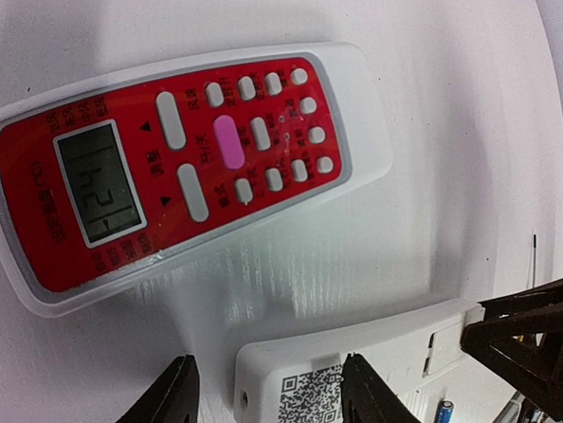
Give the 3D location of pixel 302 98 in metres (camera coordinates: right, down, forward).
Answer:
(0.007, -0.035, 0.095)

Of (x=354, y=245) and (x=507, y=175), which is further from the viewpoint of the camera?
(x=507, y=175)

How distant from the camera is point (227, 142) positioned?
0.08 metres

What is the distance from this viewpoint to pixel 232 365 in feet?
0.34

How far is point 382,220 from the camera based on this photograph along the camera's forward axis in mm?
139

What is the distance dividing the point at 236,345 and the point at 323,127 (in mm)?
78

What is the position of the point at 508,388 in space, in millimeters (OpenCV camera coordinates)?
(282, 218, 291)

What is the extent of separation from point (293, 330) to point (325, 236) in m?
0.04

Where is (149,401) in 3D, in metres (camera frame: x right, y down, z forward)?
(-0.031, 0.046, 0.064)

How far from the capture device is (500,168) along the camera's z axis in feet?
0.71

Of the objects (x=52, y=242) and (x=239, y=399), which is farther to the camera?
(x=239, y=399)

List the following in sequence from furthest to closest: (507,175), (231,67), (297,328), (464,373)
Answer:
(507,175), (464,373), (297,328), (231,67)

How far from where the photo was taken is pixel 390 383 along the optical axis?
0.12 m

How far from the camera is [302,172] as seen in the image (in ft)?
0.31

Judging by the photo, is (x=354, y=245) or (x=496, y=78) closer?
(x=354, y=245)

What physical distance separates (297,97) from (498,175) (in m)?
0.20

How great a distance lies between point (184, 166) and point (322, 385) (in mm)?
82

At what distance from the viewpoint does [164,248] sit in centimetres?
7.5

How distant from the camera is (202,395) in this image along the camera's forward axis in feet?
0.32

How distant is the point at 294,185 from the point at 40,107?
0.07 meters

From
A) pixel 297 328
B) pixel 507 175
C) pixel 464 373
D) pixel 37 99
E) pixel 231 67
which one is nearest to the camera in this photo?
pixel 37 99

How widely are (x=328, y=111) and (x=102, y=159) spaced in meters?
0.07

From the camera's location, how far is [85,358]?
0.256ft
